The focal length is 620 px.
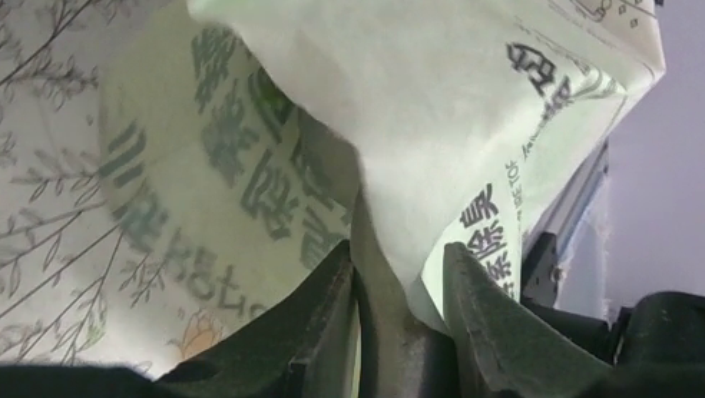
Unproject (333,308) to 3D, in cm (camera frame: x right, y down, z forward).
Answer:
(-0.3, 1.7, 10.0)

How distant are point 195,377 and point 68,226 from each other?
0.10 meters

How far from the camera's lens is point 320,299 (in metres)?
0.10

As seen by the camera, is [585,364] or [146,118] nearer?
[585,364]

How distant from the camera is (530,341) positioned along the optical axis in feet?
0.28

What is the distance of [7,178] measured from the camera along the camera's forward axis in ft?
0.47

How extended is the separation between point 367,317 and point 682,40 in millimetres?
551

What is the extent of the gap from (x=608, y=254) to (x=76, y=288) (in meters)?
0.66

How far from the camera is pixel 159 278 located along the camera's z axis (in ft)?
0.60

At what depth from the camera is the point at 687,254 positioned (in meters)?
0.66

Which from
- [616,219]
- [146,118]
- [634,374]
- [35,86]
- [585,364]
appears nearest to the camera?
[634,374]

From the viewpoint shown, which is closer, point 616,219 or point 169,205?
point 169,205

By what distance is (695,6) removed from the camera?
521mm

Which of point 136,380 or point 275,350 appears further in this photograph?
point 275,350

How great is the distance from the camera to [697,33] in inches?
20.96

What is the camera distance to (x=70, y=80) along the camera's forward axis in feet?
0.50

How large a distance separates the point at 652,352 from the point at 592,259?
317 millimetres

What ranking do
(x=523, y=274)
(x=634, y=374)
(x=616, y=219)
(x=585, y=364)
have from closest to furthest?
(x=634, y=374) < (x=585, y=364) < (x=523, y=274) < (x=616, y=219)

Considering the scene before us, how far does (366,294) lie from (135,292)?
0.09 m

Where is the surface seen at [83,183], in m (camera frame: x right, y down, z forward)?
(-0.066, -0.004, 0.160)

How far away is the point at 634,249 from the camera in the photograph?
689 millimetres

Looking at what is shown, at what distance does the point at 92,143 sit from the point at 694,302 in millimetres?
353

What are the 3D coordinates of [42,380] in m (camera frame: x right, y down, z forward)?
(-0.017, 0.010, 0.035)
